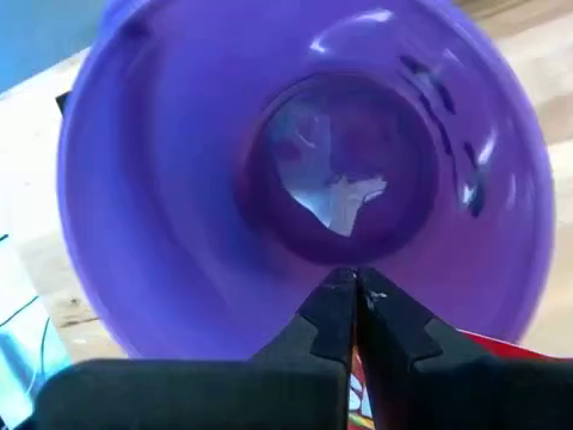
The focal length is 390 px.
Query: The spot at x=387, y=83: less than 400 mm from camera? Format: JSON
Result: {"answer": true}
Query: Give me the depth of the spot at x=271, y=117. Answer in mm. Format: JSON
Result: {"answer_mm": 210}
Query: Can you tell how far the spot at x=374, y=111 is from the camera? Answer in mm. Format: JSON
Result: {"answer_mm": 195}
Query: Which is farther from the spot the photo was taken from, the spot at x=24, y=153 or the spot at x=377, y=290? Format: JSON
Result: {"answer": "spot at x=24, y=153"}
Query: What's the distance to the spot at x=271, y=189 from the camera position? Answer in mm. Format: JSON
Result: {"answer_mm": 221}
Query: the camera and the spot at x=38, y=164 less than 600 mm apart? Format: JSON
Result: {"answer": true}
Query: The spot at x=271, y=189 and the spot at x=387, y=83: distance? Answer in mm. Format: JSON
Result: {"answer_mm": 84}
